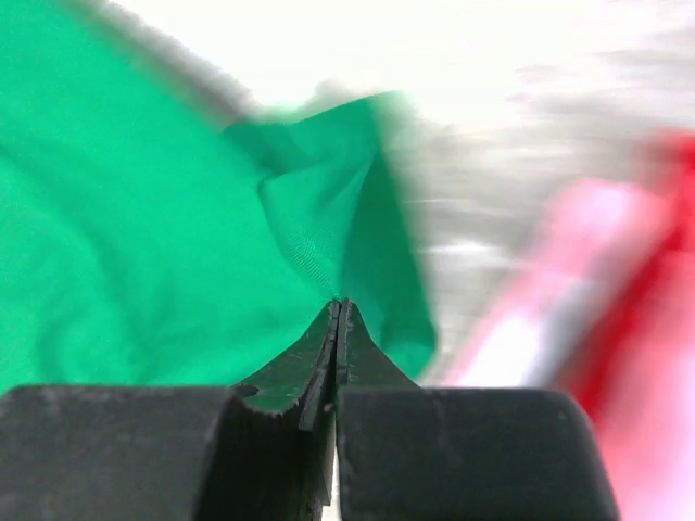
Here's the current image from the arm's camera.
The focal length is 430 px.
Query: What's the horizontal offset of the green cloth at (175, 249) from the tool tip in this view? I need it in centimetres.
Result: left: 10cm
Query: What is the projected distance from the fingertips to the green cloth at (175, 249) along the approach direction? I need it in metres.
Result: roughly 0.08m
